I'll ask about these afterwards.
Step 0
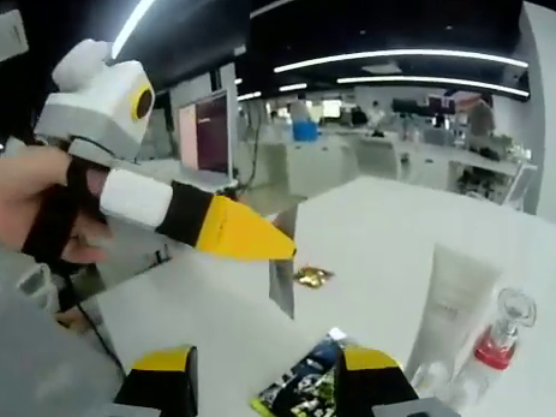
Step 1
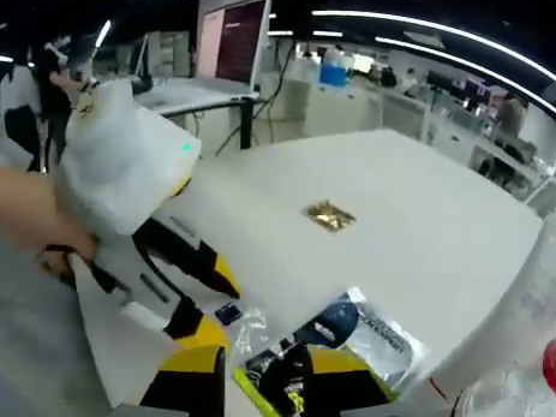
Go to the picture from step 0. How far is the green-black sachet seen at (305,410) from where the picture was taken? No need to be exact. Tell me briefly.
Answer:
I'd say 210 mm.
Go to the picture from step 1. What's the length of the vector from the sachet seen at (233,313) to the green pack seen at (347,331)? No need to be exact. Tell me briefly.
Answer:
Approximately 113 mm.
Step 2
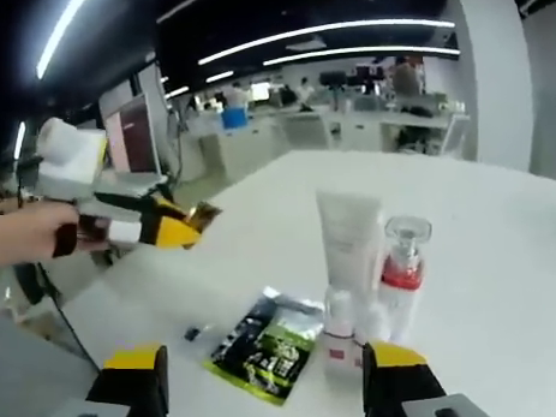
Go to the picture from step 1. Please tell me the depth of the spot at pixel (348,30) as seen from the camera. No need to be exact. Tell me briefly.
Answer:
It's about 3909 mm away.
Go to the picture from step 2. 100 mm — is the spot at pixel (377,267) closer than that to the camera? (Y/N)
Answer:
N.
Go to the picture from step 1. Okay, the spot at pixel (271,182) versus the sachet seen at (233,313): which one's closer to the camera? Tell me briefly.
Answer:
The nearer one is the sachet seen at (233,313).
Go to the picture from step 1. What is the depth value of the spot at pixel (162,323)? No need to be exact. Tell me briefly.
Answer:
Approximately 141 mm.
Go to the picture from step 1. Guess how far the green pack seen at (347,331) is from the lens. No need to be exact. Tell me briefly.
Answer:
I'd say 217 mm.
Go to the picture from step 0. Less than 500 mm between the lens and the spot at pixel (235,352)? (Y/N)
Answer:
Y.
